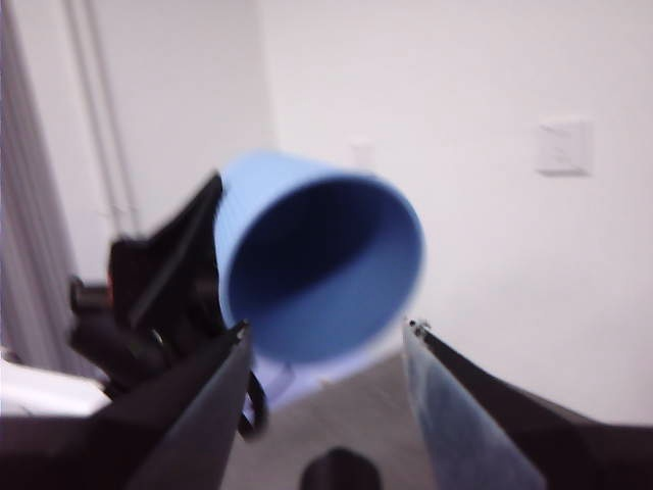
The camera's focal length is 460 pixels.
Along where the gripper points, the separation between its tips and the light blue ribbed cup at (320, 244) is 146 millimeters.
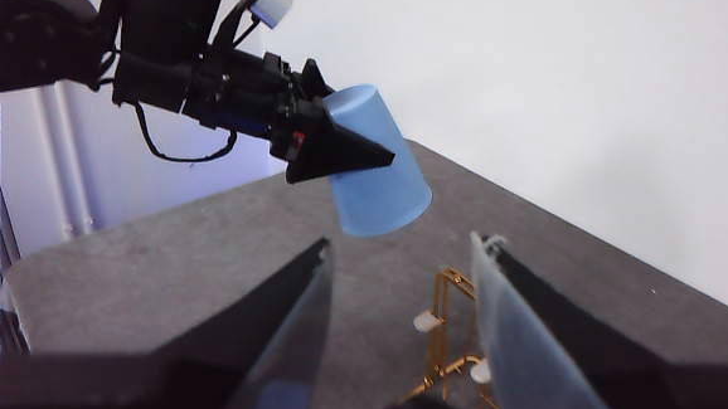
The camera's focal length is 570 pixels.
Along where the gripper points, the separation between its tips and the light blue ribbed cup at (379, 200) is 329 millimeters.
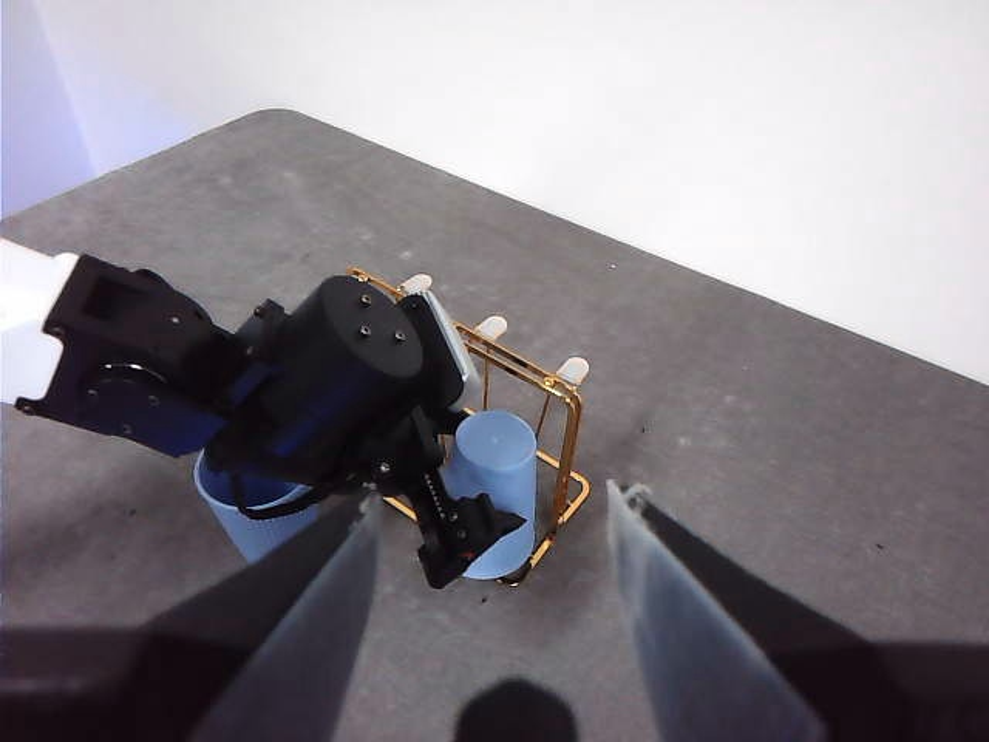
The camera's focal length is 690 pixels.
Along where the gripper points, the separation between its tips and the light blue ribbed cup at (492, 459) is 301 millimeters.
